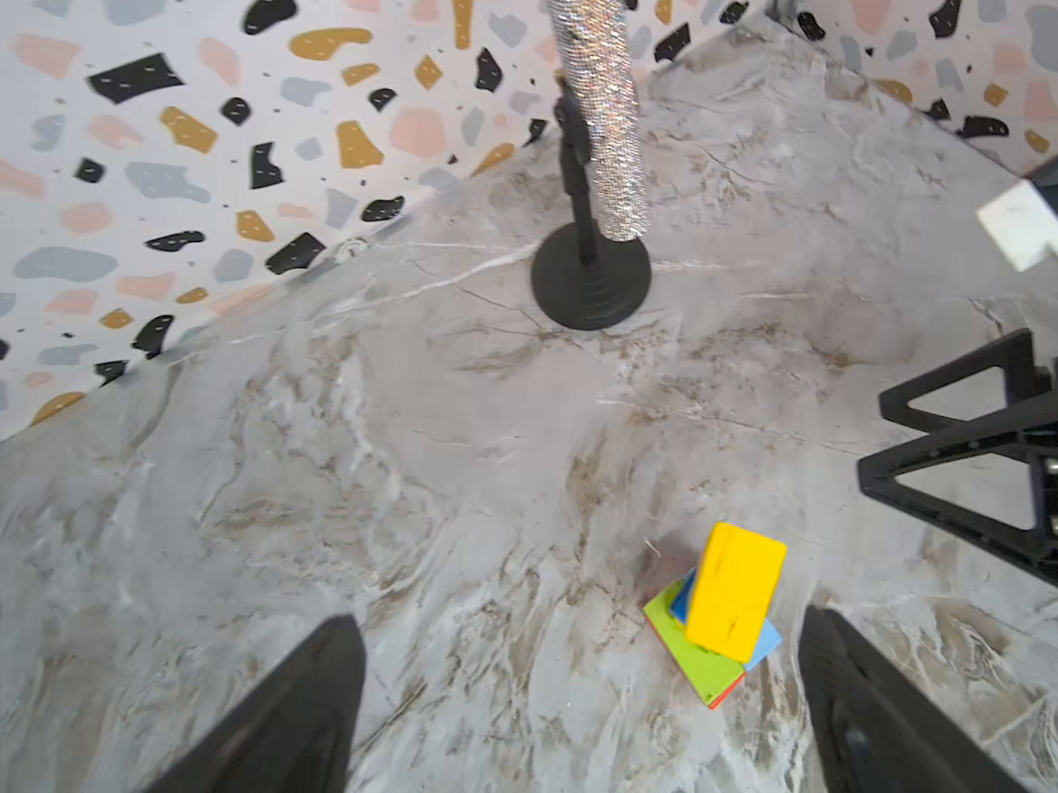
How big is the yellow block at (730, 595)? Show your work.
True size ~ 5.2 cm
Edges: (712, 650), (753, 532)
Size in the image = sqrt((753 - 712)**2 + (650 - 532)**2) = 125 px
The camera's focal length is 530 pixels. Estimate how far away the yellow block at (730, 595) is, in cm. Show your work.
Distance from the camera = focal length * true size / size in the image = 530 * 5.2 / 125 = 22.0 cm
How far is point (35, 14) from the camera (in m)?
0.344
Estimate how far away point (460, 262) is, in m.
0.535
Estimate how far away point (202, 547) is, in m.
0.427
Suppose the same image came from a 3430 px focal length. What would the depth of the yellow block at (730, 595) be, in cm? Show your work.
Distance from the camera = focal length * true size / size in the image = 3430 * 5.2 / 125 = 142.7 cm
